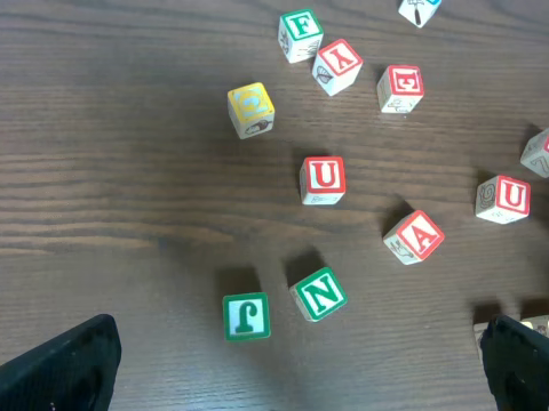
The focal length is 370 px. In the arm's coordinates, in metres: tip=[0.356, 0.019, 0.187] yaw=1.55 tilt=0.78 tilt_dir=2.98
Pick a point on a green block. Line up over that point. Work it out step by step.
Green block: pixel (245, 306)
Where the gripper would land: (259, 330)
Error right in the image ≈ -0.010 m
Error up in the image ≈ 0.015 m
Image right, in the arm's axes = (cos(yaw), sin(yaw)) = (cos(1.55), sin(1.55)) = (0.021, 1.000)
Image up, in the arm's axes = (-sin(yaw), cos(yaw)) = (-1.000, 0.021)
Move = error right × image right + error up × image up = -0.010 × (0.021, 1.000) + 0.015 × (-1.000, 0.021) = (-0.015, -0.010) m
Goal = tip + move = (0.356, 0.019) + (-0.015, -0.010) = (0.341, 0.009) m
Distance to move = √((-0.015)² + (-0.010)²) = 0.018 m
Lined up before moving (within 0.02 m)? 0.018 < 0.02, so yes
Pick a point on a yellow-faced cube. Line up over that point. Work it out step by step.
Yellow-faced cube: pixel (251, 103)
Where the gripper would land: (259, 330)
Error right in the image ≈ -0.015 m
Error up in the image ≈ 0.172 m
Image right, in the arm's axes = (cos(yaw), sin(yaw)) = (cos(1.55), sin(1.55)) = (0.021, 1.000)
Image up, in the arm's axes = (-sin(yaw), cos(yaw)) = (-1.000, 0.021)
Move = error right × image right + error up × image up = -0.015 × (0.021, 1.000) + 0.172 × (-1.000, 0.021) = (-0.172, -0.011) m
Goal = tip + move = (0.356, 0.019) + (-0.172, -0.011) = (0.184, 0.008) m
Distance to move = √((-0.172)² + (-0.011)²) = 0.172 m
Lined up before moving (within 0.02 m)? 0.172 ≥ 0.02, so no
